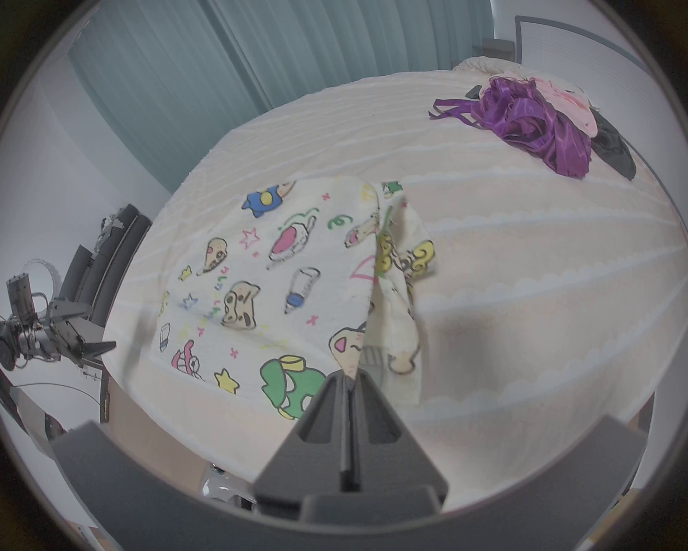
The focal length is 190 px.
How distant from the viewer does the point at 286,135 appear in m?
0.43

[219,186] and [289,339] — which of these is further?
[219,186]

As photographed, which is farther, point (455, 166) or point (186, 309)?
point (455, 166)

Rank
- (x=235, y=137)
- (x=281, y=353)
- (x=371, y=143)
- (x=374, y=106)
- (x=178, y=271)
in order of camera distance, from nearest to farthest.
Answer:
1. (x=281, y=353)
2. (x=178, y=271)
3. (x=371, y=143)
4. (x=374, y=106)
5. (x=235, y=137)

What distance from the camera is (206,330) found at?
0.13 m

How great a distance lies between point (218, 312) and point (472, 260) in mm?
230

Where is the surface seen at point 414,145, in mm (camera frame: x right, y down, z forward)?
(109, -199, 237)

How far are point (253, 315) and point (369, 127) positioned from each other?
394 millimetres

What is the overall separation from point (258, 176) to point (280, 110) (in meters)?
0.78

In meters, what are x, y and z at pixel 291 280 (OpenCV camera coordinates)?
(-0.040, 0.003, 0.138)

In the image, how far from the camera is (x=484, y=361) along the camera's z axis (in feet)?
0.34

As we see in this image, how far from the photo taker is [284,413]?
0.10 m

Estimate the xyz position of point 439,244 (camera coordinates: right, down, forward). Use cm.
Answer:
(8.7, -2.8, 15.5)

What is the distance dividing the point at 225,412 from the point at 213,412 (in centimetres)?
1.8

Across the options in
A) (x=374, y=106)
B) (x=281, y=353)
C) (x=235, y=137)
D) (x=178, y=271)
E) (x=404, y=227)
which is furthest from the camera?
(x=235, y=137)

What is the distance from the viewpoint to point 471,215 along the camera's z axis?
6.28 inches

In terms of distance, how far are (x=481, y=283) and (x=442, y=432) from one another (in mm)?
113

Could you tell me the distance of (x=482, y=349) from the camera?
4.23 inches

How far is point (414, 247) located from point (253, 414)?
0.19 meters

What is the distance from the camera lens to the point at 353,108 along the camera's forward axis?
16.27 inches

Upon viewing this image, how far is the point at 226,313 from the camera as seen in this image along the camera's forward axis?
14.8 cm

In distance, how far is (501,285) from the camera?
0.402 ft

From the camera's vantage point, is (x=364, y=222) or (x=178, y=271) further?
(x=178, y=271)
